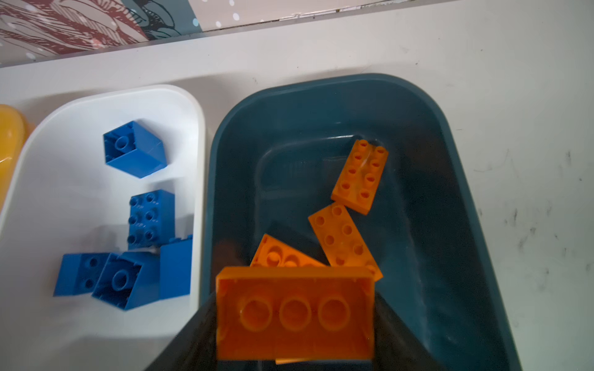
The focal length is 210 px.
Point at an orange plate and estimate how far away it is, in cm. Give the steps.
Location: (355, 188)
Opposite edges: (343, 167), (378, 183)
Span in the image = √((378 - 343)² + (183 - 167)²) = 38 px
Actual span ≈ 3.0 cm
Distance from the camera = focal length · actual span / span in the image = 210 · 3.0 / 38 = 16.6 cm
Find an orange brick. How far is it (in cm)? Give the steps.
Location: (287, 313)
Opposite edges: (217, 313), (373, 313)
Span in the image = 373 - 217 = 156 px
Actual span ≈ 5.5 cm
Distance from the camera = focal length · actual span / span in the image = 210 · 5.5 / 156 = 7.4 cm
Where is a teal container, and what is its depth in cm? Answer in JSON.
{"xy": [285, 137], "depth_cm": 20.3}
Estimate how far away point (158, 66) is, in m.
0.273
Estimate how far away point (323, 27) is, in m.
0.257
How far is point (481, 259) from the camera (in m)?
0.113
